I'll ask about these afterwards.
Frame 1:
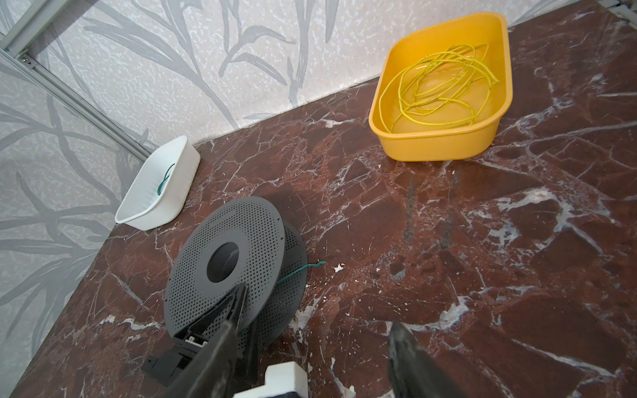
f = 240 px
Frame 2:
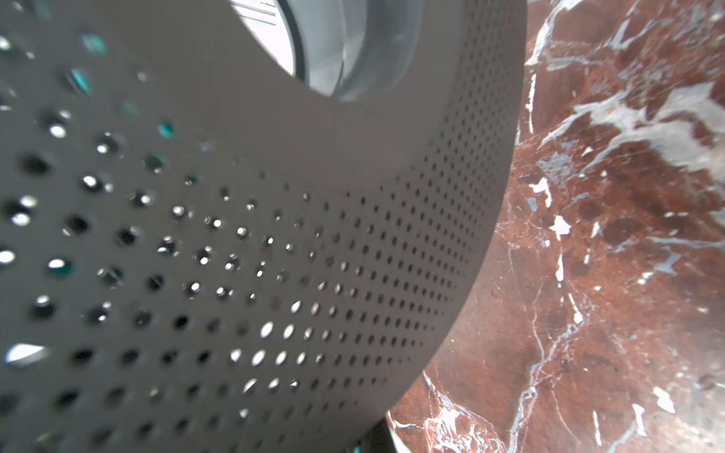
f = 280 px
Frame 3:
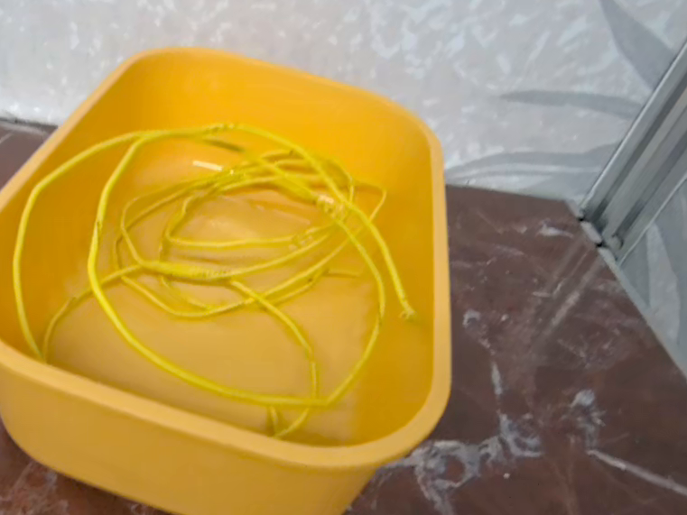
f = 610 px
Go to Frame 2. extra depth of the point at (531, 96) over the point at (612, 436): 33 millimetres
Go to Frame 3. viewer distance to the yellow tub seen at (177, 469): 175 millimetres
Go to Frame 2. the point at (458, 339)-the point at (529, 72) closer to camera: The point at (529, 72)
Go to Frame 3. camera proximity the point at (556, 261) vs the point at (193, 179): The point at (193, 179)
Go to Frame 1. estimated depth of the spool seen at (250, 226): 334 millimetres
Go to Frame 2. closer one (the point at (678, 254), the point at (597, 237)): The point at (678, 254)
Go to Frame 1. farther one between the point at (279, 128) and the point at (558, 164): The point at (279, 128)
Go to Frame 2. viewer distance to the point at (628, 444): 136 millimetres
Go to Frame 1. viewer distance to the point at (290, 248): 367 millimetres
